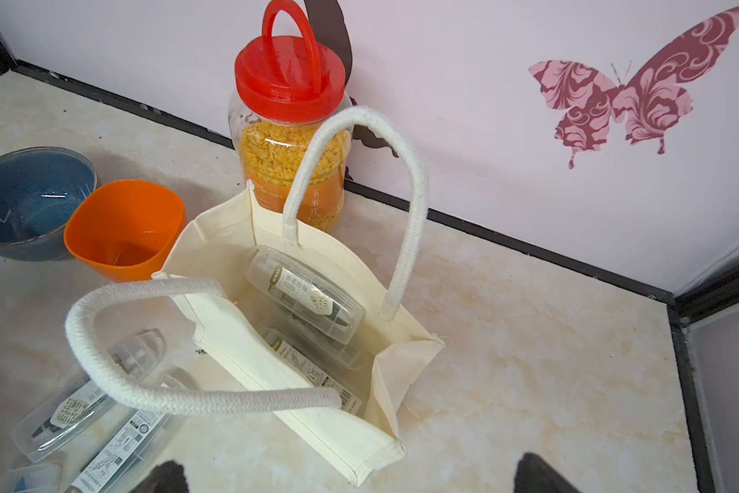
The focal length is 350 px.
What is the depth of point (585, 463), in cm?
38.6
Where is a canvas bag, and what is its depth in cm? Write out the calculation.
Pixel: (229, 311)
Endpoints: (212, 208), (396, 460)
Span in pixels = √((396 − 212)² + (460 − 208)²) = 312 px
True span ≈ 24.5 cm
Distance from the camera = focal length × true span ÷ span in pixels = 350 × 24.5 ÷ 312 = 27.5 cm
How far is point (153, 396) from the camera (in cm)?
16.3
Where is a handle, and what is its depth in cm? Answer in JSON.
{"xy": [361, 116], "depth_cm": 21.5}
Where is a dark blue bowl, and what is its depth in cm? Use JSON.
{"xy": [15, 203], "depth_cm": 43.2}
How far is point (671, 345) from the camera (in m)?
0.474
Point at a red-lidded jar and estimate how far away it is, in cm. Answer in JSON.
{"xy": [288, 70], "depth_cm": 33.3}
